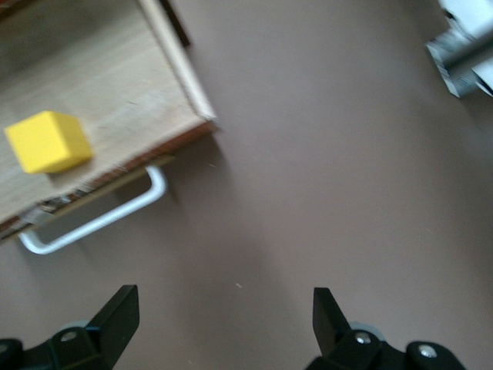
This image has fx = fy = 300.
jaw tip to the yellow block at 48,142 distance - 9.5 in
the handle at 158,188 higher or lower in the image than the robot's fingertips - higher
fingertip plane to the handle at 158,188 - 6.9 in
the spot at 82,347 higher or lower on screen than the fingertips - lower
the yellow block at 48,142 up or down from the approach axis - up
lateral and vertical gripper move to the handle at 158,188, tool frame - left 3.5 in, then up 1.5 in
